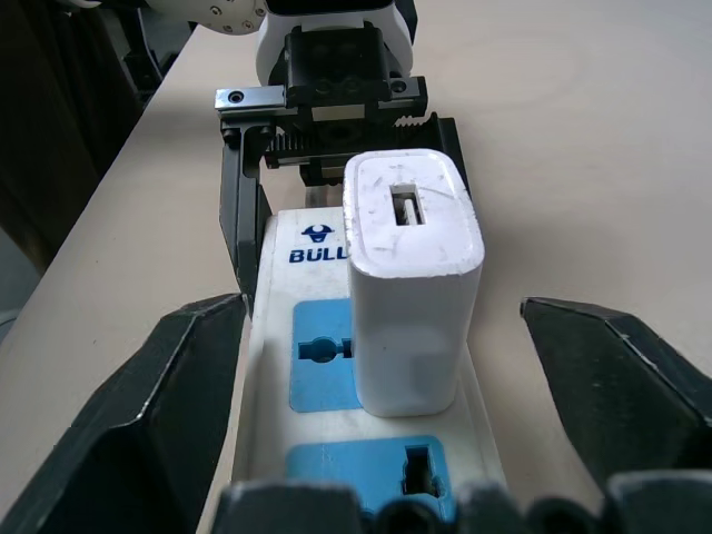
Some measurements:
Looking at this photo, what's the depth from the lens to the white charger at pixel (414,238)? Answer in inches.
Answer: 3
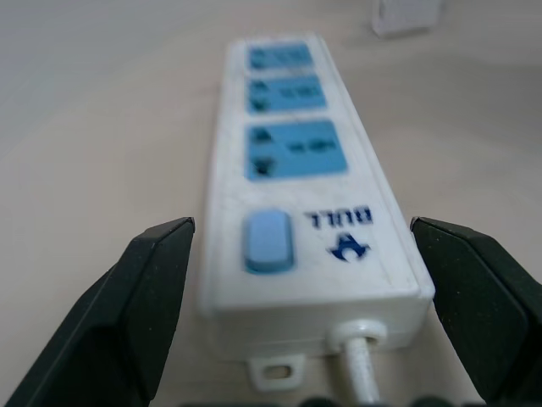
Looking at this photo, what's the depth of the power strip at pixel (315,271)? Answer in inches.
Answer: 3
